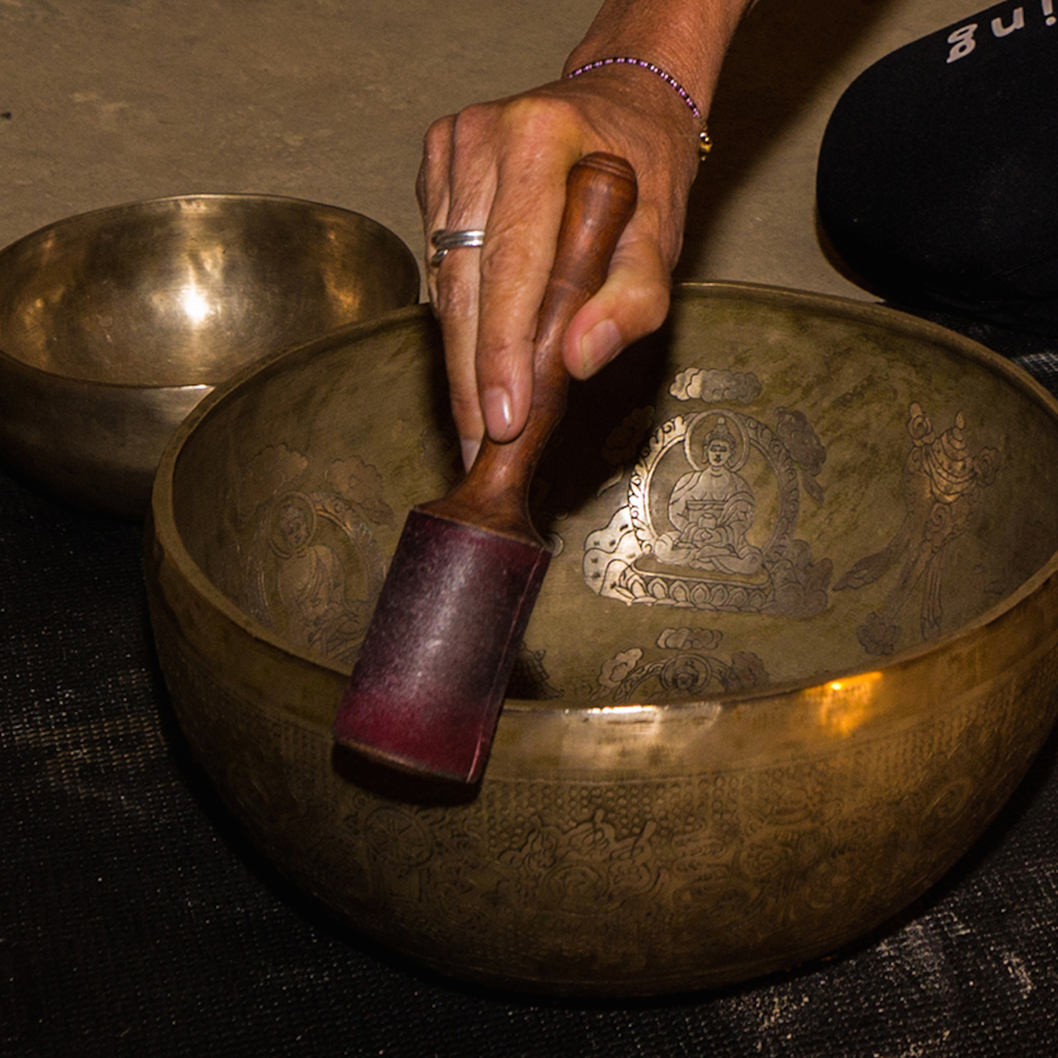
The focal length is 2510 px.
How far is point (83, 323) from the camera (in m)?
1.306
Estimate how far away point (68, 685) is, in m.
1.074
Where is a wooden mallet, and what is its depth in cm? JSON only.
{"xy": [478, 540], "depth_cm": 79.0}
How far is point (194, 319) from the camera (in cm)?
133.5
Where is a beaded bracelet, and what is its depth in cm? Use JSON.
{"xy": [664, 78], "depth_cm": 98.9}
